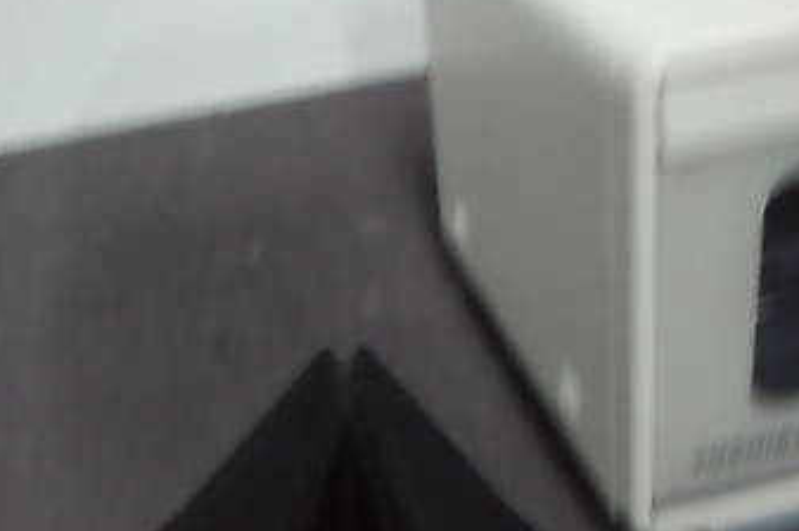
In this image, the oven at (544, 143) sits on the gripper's right.
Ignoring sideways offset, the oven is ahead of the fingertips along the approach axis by 0.220 metres.
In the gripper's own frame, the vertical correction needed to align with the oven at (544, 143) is 0.059 metres down.
